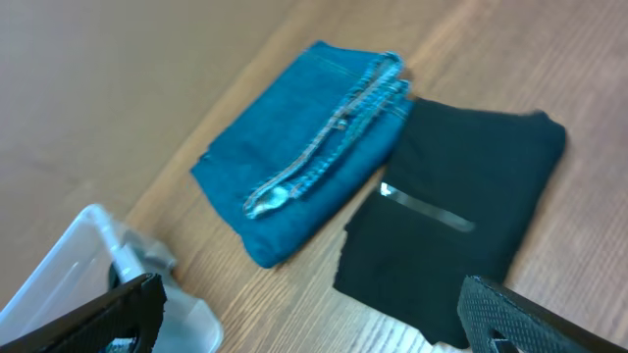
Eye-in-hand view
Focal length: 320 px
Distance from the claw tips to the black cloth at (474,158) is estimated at 28.0 cm.
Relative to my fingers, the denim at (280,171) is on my left.
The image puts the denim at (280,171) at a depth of 42.1 cm.
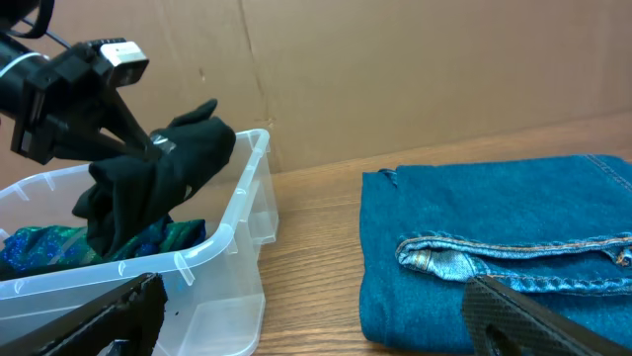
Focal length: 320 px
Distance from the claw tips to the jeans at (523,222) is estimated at 29.5 cm.
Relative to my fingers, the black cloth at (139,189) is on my left.
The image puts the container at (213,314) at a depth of 27.5 cm.
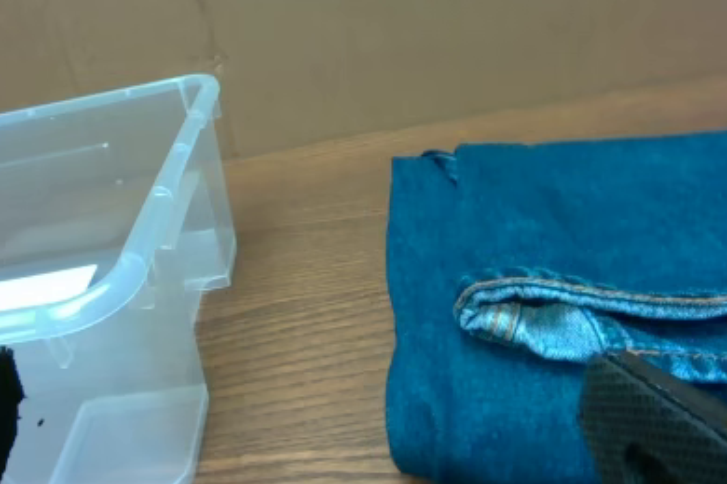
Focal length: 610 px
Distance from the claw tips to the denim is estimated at 29.6 cm.
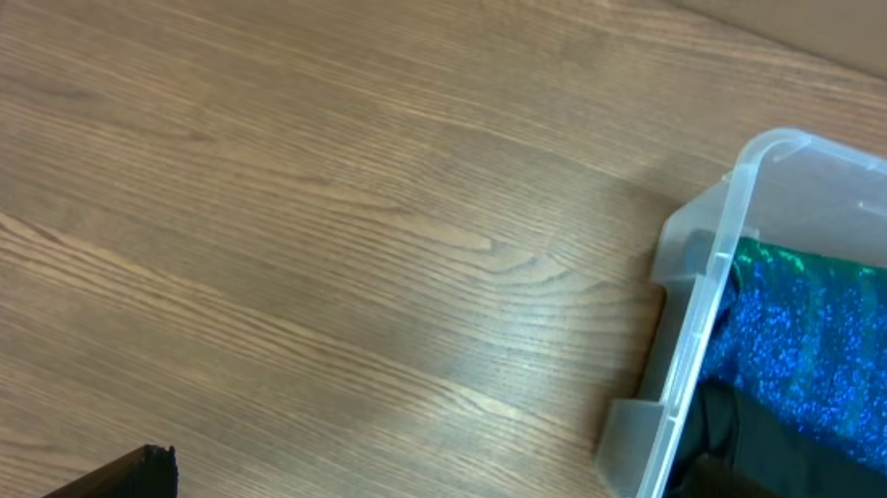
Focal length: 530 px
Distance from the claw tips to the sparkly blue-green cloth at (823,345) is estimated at 40.3 cm.
